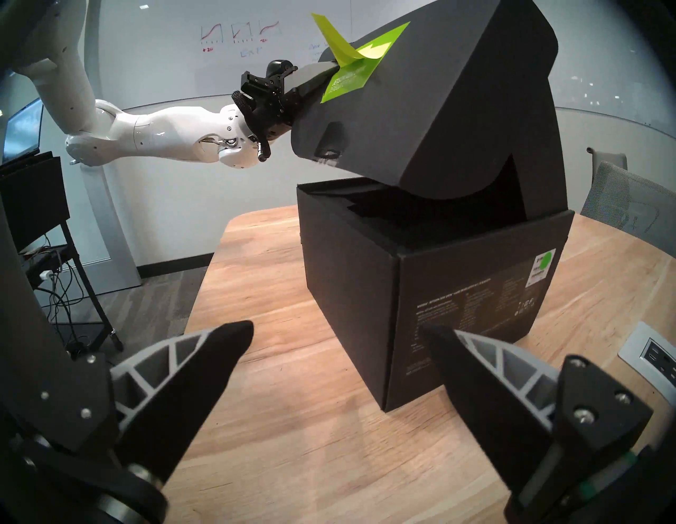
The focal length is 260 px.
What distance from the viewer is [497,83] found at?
4.61 inches

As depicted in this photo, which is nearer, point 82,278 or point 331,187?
point 331,187

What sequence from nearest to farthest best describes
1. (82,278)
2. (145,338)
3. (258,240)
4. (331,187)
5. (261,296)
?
(331,187) < (261,296) < (258,240) < (82,278) < (145,338)

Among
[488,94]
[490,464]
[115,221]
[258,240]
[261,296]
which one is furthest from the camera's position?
[115,221]

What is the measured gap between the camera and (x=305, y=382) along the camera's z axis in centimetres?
24.5

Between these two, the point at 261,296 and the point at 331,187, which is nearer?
the point at 331,187

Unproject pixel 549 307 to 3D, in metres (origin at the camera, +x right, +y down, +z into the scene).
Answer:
(0.301, 0.074, 0.318)

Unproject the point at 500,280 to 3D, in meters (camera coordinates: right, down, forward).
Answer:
(0.132, 0.021, 0.193)

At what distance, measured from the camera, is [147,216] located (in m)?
1.70

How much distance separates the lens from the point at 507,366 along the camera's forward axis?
73 mm

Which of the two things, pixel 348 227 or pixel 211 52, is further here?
pixel 211 52

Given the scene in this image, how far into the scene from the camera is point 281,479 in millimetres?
166

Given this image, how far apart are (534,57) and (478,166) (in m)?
0.08

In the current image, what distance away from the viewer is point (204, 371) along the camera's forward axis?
0.248 feet

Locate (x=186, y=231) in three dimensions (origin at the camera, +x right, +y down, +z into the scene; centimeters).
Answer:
(-111.3, -17.8, 185.4)

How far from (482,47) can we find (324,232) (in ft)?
0.60

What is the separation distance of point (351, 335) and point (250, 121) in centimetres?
31.3

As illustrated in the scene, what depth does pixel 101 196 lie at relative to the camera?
1.42m

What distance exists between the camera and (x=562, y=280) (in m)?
0.37

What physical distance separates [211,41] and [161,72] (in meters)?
0.37

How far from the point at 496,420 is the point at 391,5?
2.55m

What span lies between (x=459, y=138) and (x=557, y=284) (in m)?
0.39

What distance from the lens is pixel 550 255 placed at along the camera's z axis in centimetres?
21.4
